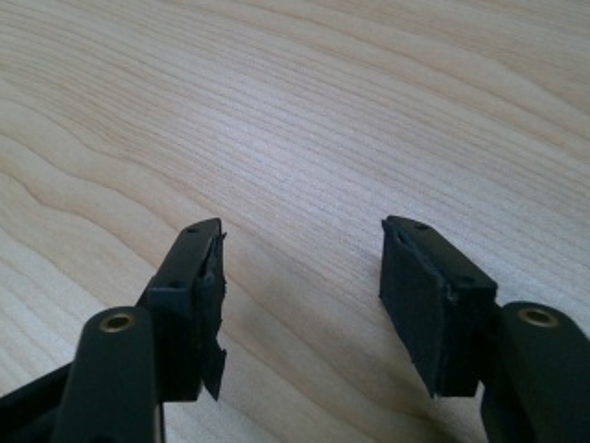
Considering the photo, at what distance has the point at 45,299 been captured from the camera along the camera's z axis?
12.5cm

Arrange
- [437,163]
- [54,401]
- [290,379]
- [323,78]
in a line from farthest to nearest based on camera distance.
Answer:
[323,78] > [437,163] > [290,379] > [54,401]

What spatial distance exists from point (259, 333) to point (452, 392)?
0.177 ft

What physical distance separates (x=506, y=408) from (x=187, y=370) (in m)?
0.053

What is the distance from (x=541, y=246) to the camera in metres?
0.113

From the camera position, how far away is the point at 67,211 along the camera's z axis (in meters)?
0.139

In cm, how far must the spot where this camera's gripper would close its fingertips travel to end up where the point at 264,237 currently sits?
1.7

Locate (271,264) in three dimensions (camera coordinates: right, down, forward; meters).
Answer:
(-0.007, 0.013, 0.120)

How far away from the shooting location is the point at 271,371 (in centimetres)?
10.7

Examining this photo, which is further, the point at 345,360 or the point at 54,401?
the point at 345,360

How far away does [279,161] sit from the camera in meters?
0.136

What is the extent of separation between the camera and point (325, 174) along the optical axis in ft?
0.431

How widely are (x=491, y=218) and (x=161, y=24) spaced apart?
156 millimetres

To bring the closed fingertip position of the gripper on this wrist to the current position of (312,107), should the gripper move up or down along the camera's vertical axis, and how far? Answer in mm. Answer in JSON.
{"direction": "up", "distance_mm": 49}

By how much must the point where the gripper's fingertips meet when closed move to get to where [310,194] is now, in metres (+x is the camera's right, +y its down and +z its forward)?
(0.003, -0.017, 0.016)

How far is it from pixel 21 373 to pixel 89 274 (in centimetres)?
3.5

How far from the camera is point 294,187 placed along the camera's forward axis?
13.1 cm

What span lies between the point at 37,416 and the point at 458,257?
0.248 feet

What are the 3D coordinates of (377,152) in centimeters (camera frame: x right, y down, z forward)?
(2.6, -2.3, 13.2)

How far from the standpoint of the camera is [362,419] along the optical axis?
100mm

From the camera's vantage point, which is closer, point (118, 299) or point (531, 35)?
point (118, 299)

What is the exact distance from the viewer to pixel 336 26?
0.159m

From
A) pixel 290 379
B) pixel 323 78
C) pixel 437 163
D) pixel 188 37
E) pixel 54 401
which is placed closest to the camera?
pixel 54 401

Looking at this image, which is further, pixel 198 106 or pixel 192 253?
pixel 198 106

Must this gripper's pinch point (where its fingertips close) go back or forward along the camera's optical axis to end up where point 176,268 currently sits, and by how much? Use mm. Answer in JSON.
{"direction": "back", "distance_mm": 39}

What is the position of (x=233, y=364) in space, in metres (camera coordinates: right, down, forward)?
(-0.017, 0.039, 0.109)

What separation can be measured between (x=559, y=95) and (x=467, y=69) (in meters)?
0.029
